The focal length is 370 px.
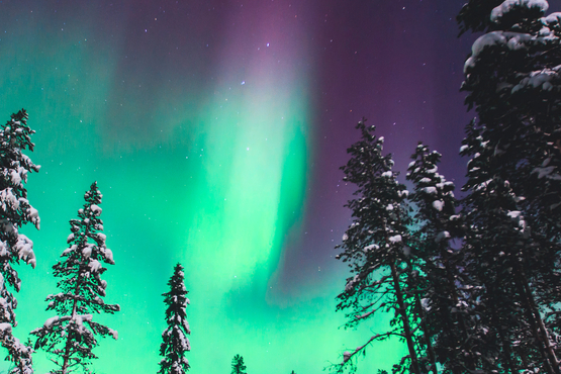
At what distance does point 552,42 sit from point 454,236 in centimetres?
875

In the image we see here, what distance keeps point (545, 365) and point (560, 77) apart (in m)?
9.58

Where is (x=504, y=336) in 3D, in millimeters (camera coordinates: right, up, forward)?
(8283, -5906, 15456)

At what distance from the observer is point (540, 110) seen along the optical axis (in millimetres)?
10012

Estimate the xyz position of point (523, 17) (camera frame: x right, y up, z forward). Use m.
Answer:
(5.92, 4.20, 11.19)

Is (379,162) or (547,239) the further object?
(379,162)

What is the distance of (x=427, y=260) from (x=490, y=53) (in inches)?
288

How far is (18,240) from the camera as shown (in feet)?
37.7

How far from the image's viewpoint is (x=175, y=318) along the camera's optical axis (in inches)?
836

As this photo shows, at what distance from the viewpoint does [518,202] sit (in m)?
9.99

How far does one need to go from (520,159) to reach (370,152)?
277 inches

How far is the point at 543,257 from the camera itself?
9.67 m

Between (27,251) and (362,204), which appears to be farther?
(362,204)

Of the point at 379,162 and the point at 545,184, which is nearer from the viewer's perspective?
the point at 545,184

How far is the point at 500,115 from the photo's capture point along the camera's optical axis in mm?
10446

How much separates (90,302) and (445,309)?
15.3 meters

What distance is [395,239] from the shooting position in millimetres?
14378

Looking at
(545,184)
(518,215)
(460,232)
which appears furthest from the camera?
(460,232)

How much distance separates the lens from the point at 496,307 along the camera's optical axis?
14.1m

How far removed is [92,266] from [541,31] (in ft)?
58.6

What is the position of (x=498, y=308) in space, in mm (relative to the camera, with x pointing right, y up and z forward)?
(7308, -4414, 14089)

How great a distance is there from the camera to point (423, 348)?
46.0 feet

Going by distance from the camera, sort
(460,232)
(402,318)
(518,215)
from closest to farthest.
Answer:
(518,215) → (402,318) → (460,232)
